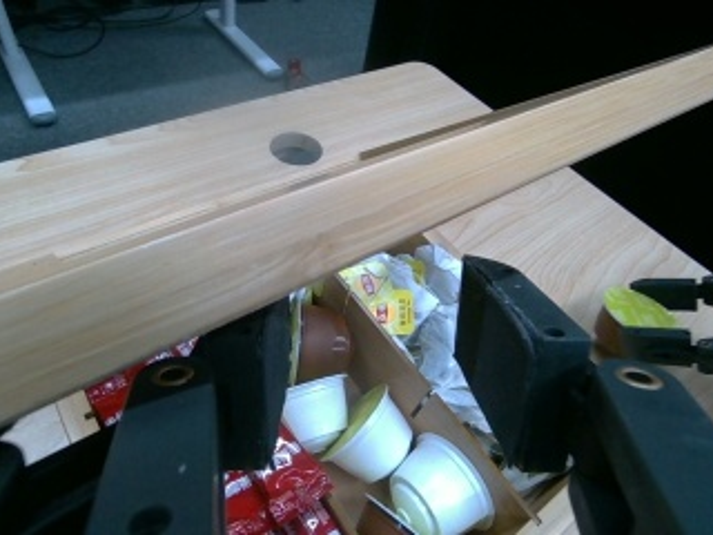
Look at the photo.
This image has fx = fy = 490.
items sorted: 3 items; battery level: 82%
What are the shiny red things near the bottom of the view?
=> They are small sealed red packets.
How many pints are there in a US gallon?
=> There are 8 pints in a US gallon.
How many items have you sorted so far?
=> I have sorted 3 items so far.
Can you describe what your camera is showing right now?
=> A pale wooden board lies across the view above a divided wooden box holding white and brown capsules, red packets and yellow tea bags, with black gripper fingers in front and a desk setting behind.
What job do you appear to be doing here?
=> I seem to be sorting or picking capsules and packets at a wooden compartment box.
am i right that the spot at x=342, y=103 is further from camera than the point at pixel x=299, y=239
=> yes
